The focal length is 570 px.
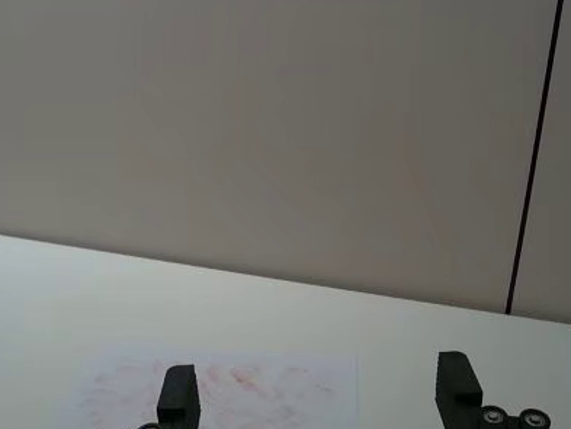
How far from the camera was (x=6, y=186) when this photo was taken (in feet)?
2.137

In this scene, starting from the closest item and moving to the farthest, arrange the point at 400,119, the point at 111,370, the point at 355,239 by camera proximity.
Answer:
the point at 111,370, the point at 400,119, the point at 355,239

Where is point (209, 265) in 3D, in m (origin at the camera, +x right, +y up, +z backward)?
(-0.079, -0.054, -0.605)

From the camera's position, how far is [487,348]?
47.0 cm

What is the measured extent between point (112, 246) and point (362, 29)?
356 millimetres

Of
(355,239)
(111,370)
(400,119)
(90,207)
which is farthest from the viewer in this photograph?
(90,207)

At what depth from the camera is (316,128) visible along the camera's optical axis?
51.4 centimetres

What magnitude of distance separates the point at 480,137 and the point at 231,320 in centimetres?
26.6

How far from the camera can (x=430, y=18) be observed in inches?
17.74

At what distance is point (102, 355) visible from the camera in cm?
46.5

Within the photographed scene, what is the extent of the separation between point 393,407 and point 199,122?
310 millimetres

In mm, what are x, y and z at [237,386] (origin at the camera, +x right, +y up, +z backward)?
(-36, -130, -431)

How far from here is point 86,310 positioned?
0.527 meters

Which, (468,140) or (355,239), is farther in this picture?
(355,239)

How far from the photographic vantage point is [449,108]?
471 millimetres

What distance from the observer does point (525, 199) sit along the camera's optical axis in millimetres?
482

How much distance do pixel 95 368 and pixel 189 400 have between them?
1.077 ft

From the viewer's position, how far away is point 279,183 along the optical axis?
546 mm

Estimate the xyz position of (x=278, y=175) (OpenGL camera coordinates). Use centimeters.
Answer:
(-0.6, 3.7, -54.3)

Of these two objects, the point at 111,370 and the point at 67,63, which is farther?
the point at 67,63

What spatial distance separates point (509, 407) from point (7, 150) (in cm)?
55.9

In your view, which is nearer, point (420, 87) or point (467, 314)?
point (420, 87)

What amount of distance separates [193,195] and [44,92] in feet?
0.612
